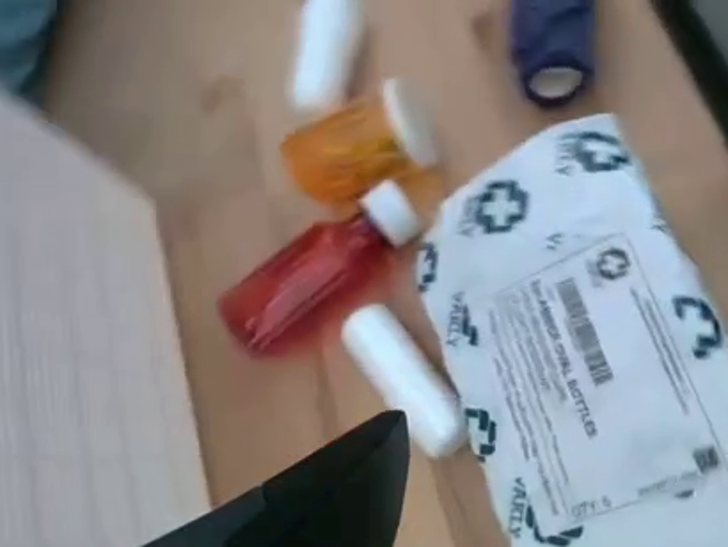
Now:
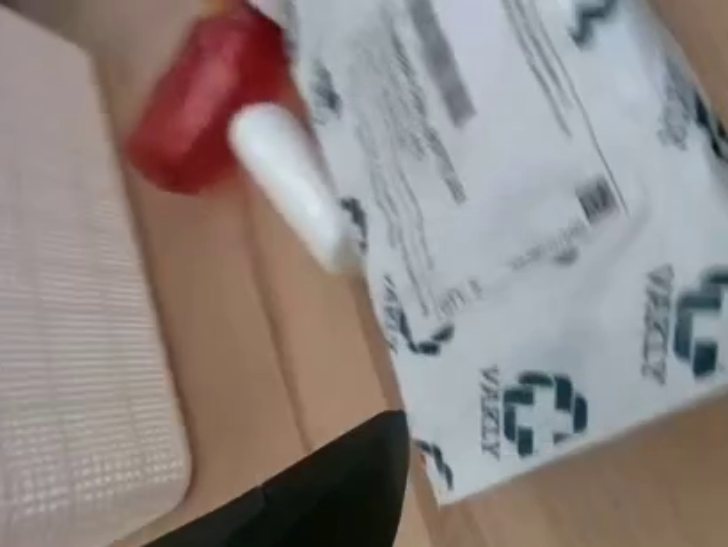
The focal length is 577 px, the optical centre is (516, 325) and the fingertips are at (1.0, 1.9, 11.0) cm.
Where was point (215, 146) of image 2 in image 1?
[306, 322]
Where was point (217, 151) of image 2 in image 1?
[305, 325]
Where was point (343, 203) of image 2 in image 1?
[469, 411]
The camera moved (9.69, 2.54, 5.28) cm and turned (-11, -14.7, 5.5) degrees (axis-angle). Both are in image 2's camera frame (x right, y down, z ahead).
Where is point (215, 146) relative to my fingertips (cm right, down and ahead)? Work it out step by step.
Match in image 1: (306, 322)
Lens distortion: small
With the camera's turn undone = (306, 322) rotated by (11, 14.7, -5.5) degrees = (456, 225)
Parallax in x = 456 - 215 = 241 px
Pixels from centre = 456 - 516 = -60 px
Depth = (focal length * move right - pixels from centre * move ahead) / parallax = (577 * 9.69 - (-60) * 5.28) / 241 = (5591.13 - (-316.8)) / 241 = 5907.93 / 241 = 24.5 cm
Right of the camera ~ -12.9 cm
Down from the camera ~ -7.7 cm
From the fingertips = (right, down, depth) - fingertips = (-12.9, -7.7, 24.5) - (1.0, 1.9, 11.0) = (-13.9, -9.6, 13.5) cm
If I closed now, would that point be between the fingertips? no
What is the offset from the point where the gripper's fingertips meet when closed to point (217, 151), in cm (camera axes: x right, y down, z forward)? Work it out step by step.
Match in image 1: (305, 325)
Lens distortion: small
With the camera's turn undone = (305, 325) rotated by (11, 14.7, -5.5) degrees = (456, 228)
Parallax in x = 456 - 217 = 239 px
Pixels from centre = 456 - 516 = -60 px
Depth = (focal length * move right - pixels from centre * move ahead) / parallax = (577 * 9.69 - (-60) * 5.28) / 239 = (5591.13 - (-316.8)) / 239 = 5907.93 / 239 = 24.7 cm
Right of the camera = (x - centre x) * depth / focal length = (217 - 516) * 24.7 / 577 = -12.8 cm
Down from the camera = (y - centre y) * depth / focal length = (151 - 325) * 24.7 / 577 = -7.4 cm
From the fingertips = (right, down, depth) - fingertips = (-12.8, -7.4, 24.7) - (1.0, 1.9, 11.0) = (-13.8, -9.3, 13.7) cm
If I closed now, would that point be between the fingertips? no
